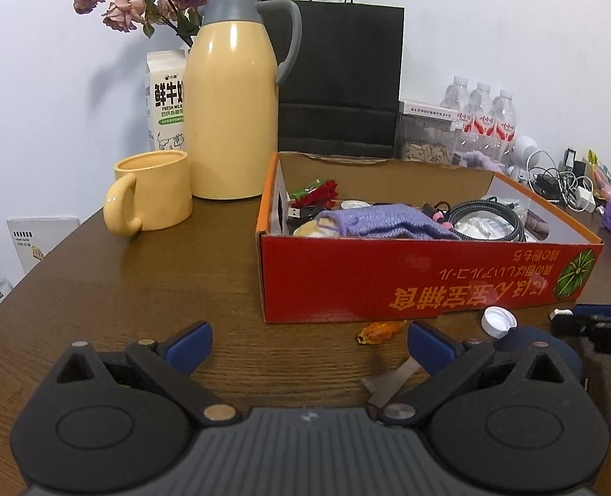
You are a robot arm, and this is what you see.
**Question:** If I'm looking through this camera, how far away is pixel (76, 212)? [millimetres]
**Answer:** 718 millimetres

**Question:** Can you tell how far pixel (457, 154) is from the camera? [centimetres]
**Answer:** 55.7 centimetres

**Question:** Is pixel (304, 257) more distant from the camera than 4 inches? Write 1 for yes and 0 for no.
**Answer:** 1

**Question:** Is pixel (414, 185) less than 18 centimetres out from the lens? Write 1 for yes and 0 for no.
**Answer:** 0

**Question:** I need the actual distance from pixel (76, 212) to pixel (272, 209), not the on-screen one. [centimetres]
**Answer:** 81.8 centimetres

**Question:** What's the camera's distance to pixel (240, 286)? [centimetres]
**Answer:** 25.1 centimetres

